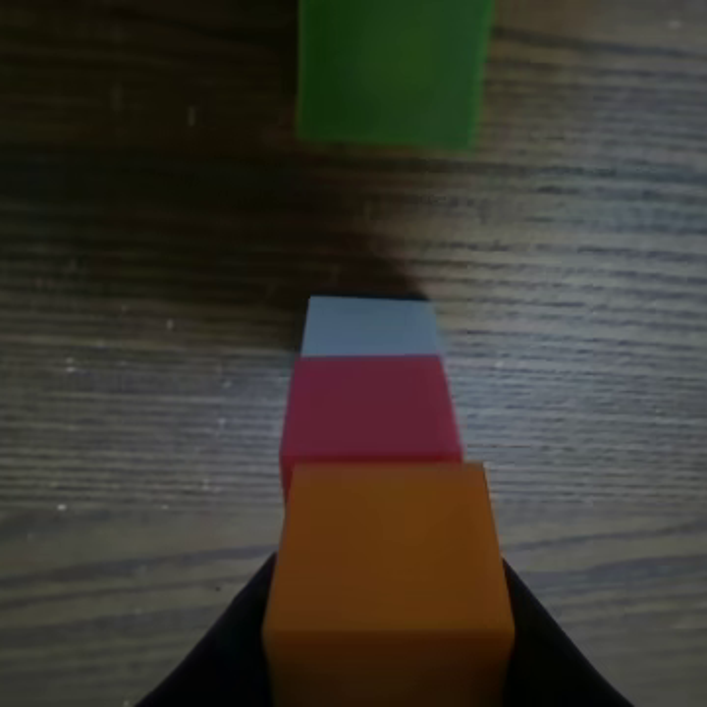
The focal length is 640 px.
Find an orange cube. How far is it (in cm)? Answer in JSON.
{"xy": [389, 619], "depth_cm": 6.6}
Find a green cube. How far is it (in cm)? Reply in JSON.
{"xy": [393, 52], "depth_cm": 8.5}
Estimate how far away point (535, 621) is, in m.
0.074
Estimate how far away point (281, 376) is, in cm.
14.1
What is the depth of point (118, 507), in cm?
15.7
